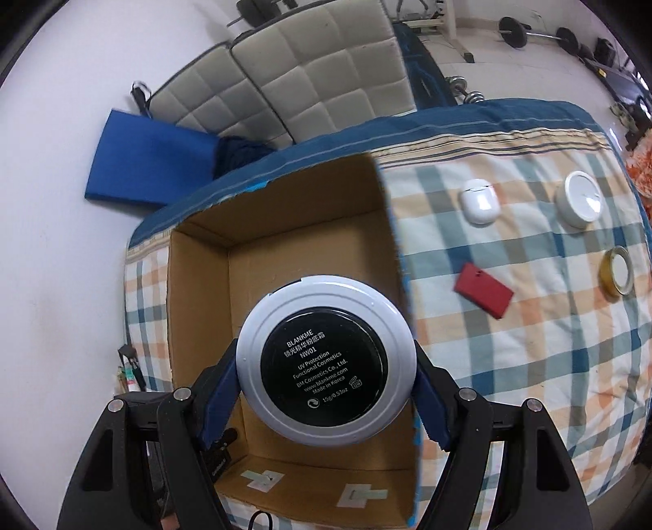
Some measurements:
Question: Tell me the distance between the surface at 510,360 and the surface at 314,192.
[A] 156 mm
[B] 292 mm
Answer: [B] 292 mm

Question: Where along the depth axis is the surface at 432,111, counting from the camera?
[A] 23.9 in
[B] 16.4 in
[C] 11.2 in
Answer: [C] 11.2 in

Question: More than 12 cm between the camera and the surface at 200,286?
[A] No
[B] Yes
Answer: [B] Yes

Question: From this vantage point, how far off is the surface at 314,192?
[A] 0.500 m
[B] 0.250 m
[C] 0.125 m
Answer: [B] 0.250 m

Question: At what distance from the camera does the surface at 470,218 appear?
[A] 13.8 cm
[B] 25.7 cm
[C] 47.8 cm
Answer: [B] 25.7 cm

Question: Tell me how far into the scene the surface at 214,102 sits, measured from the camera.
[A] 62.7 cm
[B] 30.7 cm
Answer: [A] 62.7 cm

